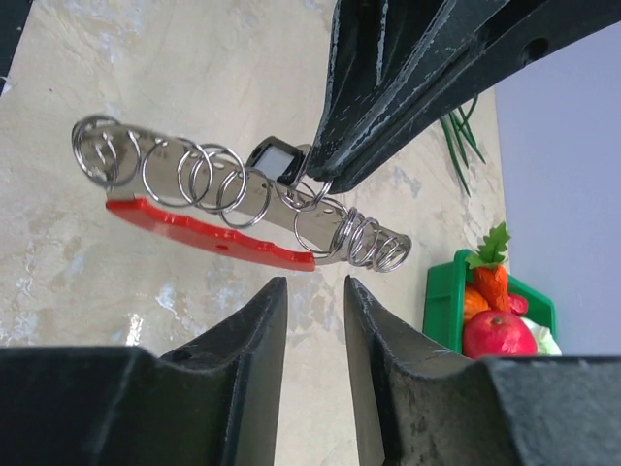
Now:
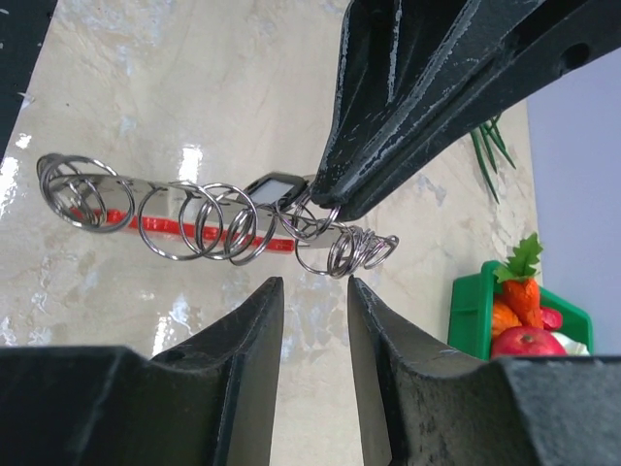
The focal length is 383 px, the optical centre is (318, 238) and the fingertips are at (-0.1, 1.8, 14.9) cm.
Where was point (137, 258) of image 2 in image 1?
[122, 244]
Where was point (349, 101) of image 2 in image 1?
[340, 85]
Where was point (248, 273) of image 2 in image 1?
[232, 259]
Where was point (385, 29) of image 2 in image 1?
[372, 21]
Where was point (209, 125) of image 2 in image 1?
[192, 115]
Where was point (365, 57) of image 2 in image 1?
[353, 46]
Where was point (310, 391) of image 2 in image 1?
[292, 374]
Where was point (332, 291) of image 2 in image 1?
[313, 278]
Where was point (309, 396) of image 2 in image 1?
[292, 379]
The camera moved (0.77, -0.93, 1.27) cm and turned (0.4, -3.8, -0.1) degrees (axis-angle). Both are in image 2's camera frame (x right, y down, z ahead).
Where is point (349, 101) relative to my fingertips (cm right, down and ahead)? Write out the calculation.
Match in image 1: (340, 85)
Lens distortion: small
Without the rotation = (340, 85) rotated by (-0.4, 3.8, 0.1) degrees = (366, 87)
Shift in x = 366 - 349 = 17 px
Pixels from centre = 366 - 318 = 48 px
Depth = (focal length × move right - pixels from centre × move ahead) / shift = (383 × 0.77 - 48 × 1.27) / 17 = (294.91 - 60.96) / 17 = 233.95 / 17 = 13.8 cm
Right of the camera = (x - centre x) × depth / focal length = (349 - 318) × 13.8 / 383 = 1.1 cm
Down from the camera = (y - centre y) × depth / focal length = (101 - 238) × 13.8 / 383 = -4.9 cm
Offset = (right, down, depth) - fingertips = (1.1, -4.9, 13.8) - (-0.1, 1.8, 14.9) = (1.2, -6.7, -1.1) cm
Is that point where the fingertips would close? no
